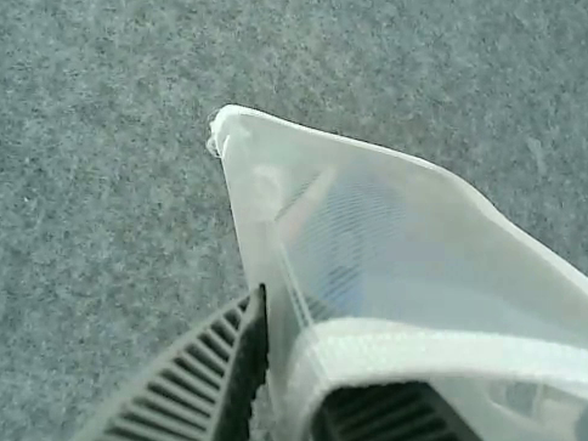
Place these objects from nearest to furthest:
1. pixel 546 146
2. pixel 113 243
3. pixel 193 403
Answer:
pixel 193 403, pixel 113 243, pixel 546 146

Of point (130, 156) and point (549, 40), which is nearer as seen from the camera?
point (130, 156)

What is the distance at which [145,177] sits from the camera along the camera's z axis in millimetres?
274

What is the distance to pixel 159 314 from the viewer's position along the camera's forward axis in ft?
0.860

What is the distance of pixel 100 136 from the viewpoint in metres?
0.272

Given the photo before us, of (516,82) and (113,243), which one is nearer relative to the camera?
(113,243)

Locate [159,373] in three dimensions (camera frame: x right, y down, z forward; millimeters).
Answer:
(-26, 30, 107)

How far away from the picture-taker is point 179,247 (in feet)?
0.892

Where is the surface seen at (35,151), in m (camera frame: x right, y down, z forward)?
(-0.118, -0.032, 0.263)

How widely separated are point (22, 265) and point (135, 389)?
0.177 m

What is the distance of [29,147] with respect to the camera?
0.862ft

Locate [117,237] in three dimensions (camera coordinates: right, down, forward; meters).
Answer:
(-0.083, 0.008, 0.265)

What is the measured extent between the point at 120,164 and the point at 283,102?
0.093 m

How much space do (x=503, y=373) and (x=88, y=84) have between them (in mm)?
239

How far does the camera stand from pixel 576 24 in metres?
0.393

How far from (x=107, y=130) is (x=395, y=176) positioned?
14.7 centimetres

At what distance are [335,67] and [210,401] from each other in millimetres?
256

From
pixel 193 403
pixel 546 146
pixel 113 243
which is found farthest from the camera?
pixel 546 146

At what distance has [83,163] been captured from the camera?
26.8cm

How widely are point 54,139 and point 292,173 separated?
0.113m

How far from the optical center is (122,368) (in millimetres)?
251

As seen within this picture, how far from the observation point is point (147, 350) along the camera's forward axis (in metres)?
0.256

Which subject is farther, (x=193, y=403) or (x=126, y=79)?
(x=126, y=79)
